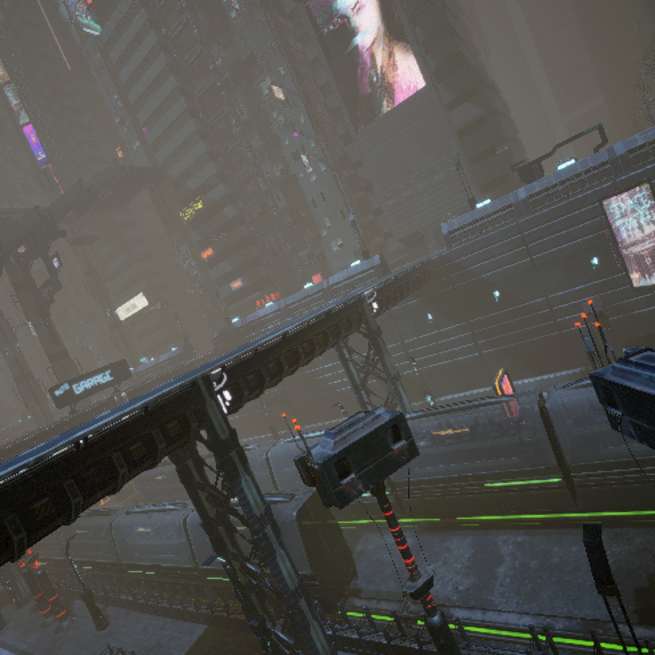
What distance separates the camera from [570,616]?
14.6 meters

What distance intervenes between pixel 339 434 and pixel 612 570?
13.9 meters

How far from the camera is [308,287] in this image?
1731 inches

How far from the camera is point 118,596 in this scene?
25308 millimetres

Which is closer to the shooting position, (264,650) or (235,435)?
(235,435)

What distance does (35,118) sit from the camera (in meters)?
70.3

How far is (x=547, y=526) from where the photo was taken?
20207mm

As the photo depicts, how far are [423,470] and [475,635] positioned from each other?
7.44 metres

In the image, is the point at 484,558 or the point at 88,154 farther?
the point at 88,154

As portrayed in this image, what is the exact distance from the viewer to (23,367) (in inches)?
2104

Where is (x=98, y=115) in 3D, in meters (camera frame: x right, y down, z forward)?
(-41.25, -37.87, 74.75)

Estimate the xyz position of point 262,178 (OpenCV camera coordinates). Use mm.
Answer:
(-8428, -18758, 53947)

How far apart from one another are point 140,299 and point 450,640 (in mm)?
72353

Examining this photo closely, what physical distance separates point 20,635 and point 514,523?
32.4 m

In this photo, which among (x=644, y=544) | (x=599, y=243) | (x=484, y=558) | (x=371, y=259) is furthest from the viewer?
(x=371, y=259)

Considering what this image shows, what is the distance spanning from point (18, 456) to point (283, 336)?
33.0 ft

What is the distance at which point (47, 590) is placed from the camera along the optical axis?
1008 inches

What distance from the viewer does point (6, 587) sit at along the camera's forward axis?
106 feet

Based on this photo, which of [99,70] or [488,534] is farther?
[99,70]

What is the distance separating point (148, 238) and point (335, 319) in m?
64.6

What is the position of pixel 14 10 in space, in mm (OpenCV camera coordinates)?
(-52769, -53203, 69614)

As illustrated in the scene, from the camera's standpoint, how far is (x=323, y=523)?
63.5 ft

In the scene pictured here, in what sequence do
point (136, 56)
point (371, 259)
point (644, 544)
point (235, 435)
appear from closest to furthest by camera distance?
1. point (235, 435)
2. point (644, 544)
3. point (371, 259)
4. point (136, 56)
